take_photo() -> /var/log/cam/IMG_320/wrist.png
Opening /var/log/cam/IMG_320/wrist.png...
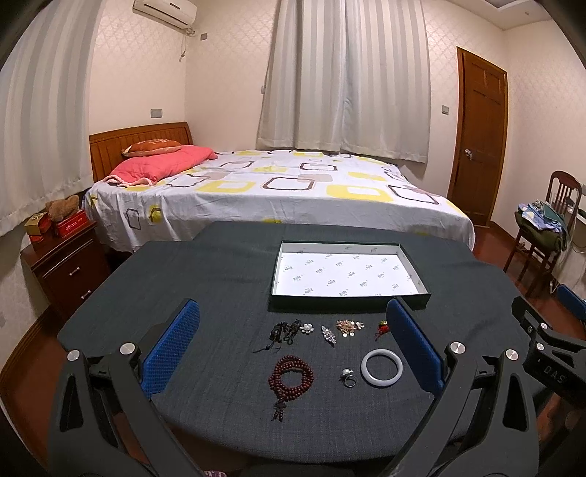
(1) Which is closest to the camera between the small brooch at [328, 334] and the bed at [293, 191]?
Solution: small brooch
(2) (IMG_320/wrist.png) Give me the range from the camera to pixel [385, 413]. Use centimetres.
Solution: 22.1
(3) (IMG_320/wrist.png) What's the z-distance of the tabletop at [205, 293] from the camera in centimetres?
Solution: 44.1
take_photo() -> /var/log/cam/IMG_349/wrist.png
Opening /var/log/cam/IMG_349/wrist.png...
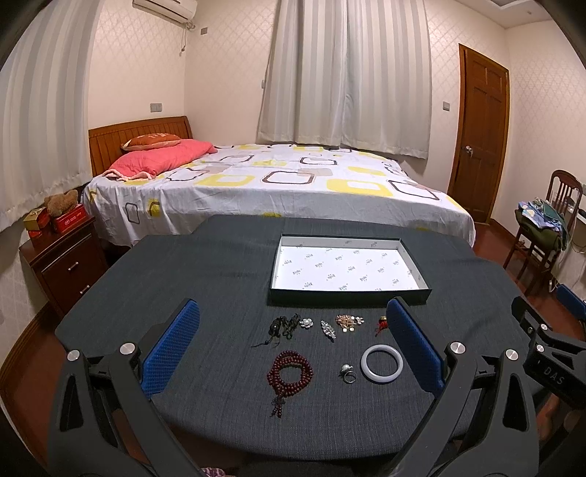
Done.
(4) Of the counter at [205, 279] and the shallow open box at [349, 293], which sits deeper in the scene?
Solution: counter
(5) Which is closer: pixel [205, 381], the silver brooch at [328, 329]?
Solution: pixel [205, 381]
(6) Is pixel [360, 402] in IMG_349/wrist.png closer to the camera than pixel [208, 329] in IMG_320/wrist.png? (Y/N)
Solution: Y.
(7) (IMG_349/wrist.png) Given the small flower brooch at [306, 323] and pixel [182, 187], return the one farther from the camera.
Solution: pixel [182, 187]
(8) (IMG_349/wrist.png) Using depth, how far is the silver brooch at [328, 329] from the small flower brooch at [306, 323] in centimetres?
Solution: 4.0
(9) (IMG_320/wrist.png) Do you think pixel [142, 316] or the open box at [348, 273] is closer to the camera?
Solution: pixel [142, 316]
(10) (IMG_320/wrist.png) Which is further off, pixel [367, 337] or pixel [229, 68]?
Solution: pixel [229, 68]
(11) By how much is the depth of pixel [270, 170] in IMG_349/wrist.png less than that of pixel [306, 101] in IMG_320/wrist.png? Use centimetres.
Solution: 67.9
